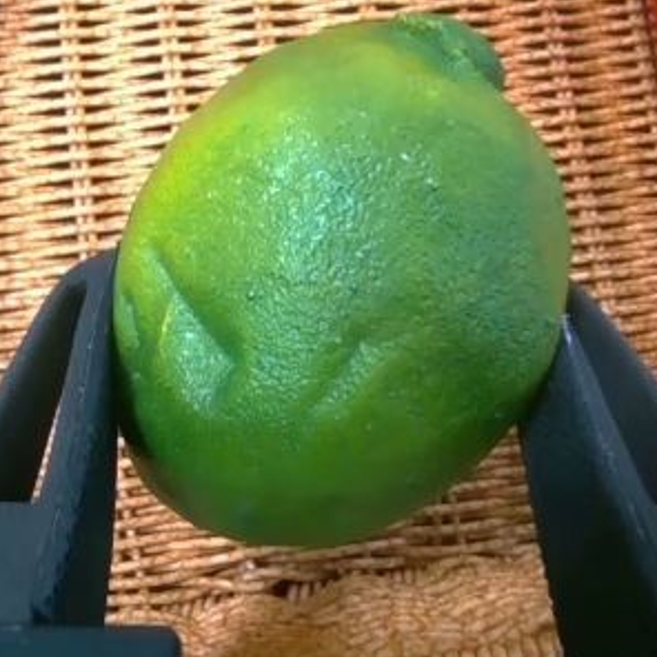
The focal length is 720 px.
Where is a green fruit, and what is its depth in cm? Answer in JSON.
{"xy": [345, 260], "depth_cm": 8.8}
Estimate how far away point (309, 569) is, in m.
0.186
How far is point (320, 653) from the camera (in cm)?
14.0
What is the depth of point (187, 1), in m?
0.210
